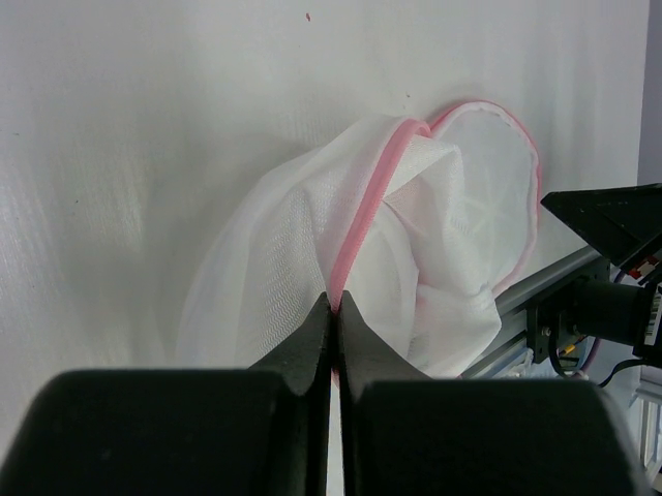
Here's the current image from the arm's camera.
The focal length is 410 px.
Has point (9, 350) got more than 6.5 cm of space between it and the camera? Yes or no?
yes
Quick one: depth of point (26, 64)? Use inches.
The camera is 5.5 in from point (26, 64).
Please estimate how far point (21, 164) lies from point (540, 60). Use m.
roughly 0.395 m
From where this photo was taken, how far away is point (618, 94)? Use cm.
Approximately 49.0 cm.
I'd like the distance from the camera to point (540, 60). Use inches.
The camera is 14.3 in from point (540, 60).
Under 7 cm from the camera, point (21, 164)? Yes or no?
no
